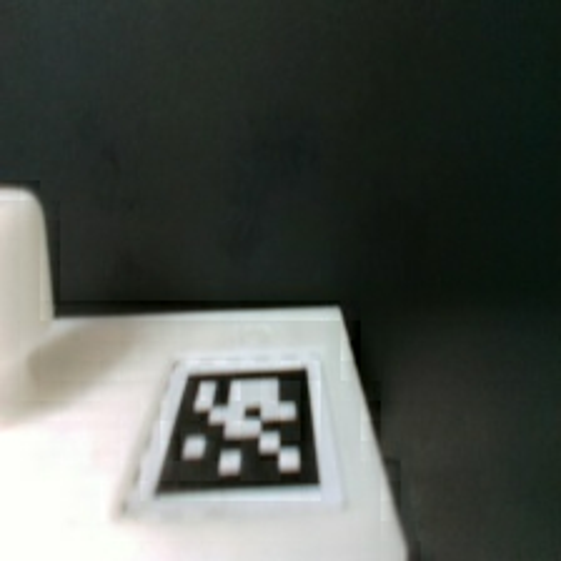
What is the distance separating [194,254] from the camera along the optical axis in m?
0.082

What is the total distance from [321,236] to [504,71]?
0.039 meters

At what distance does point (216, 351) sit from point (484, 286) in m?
0.056

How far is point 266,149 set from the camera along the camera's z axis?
7.8 centimetres

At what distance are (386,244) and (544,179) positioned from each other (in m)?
0.032

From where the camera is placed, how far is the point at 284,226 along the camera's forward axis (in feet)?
0.266

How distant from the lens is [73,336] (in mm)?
79

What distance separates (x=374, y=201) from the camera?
0.263 ft

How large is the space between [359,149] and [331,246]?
0.040 feet

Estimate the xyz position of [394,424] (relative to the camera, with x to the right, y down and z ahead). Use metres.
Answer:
(0.025, 0.019, 0.089)

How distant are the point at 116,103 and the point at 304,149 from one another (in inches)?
1.45

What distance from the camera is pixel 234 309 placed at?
0.084 m

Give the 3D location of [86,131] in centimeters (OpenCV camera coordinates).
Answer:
(-3.9, -1.6, 7.8)

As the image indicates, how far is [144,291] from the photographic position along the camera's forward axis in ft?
0.273

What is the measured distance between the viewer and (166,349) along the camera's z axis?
7.6cm

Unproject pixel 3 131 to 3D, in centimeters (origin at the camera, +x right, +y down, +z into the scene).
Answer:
(-5.5, -1.6, 7.8)

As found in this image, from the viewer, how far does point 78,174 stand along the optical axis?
0.259ft
